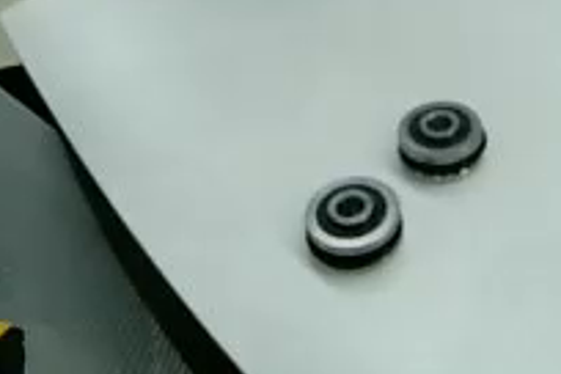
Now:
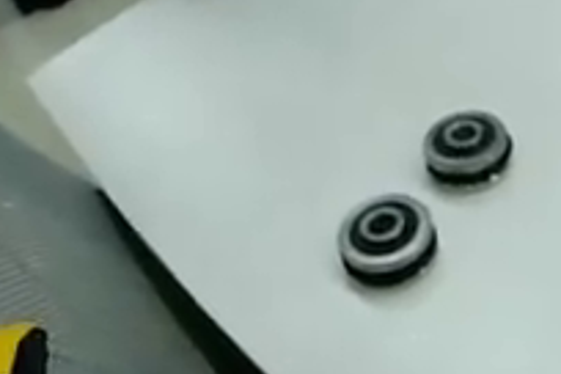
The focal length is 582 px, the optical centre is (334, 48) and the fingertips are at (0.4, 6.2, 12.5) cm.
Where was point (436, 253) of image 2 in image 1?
[401, 241]
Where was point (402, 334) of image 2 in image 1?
[363, 319]
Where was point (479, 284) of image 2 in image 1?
[447, 277]
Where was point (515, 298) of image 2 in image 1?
[480, 290]
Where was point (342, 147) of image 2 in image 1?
[309, 123]
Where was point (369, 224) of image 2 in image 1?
[337, 205]
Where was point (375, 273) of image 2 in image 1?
[339, 256]
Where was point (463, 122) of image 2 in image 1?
[440, 112]
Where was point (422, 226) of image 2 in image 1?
[389, 213]
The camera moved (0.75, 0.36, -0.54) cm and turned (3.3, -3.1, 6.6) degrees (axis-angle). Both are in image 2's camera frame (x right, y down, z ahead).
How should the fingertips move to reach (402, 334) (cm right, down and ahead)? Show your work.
Same point in image 1: (363, 319)
Lens distortion: too large to triangulate
Depth by eye ≈ 21.1 cm
Right of the camera ≈ 2.7 cm
Down from the camera ≈ 11.4 cm
Offset = (right, down, depth) - fingertips = (2.7, 11.4, 21.1) - (0.4, 6.2, 12.5) = (2.3, 5.2, 8.6) cm
Would closing now pinch that exact spot? no
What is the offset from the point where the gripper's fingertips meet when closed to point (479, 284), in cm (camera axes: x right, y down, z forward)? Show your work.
Same point in image 1: (447, 277)
Lens distortion: too large to triangulate
Depth by eye ≈ 22.1 cm
Right of the camera ≈ 6.0 cm
Down from the camera ≈ 9.7 cm
Offset = (right, down, depth) - fingertips = (6.0, 9.7, 22.1) - (0.4, 6.2, 12.5) = (5.6, 3.5, 9.6) cm
Would closing now pinch that exact spot? no
